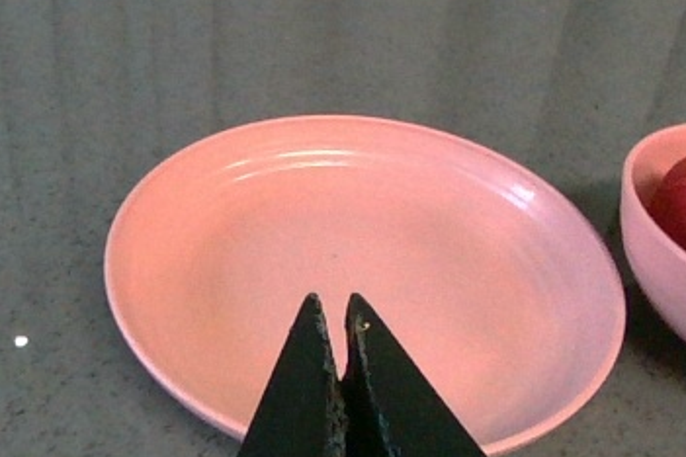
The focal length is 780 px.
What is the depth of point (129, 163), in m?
0.407
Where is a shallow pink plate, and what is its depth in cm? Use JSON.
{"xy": [479, 266], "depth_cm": 32.8}
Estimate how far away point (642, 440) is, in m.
0.262
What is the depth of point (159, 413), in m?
0.268
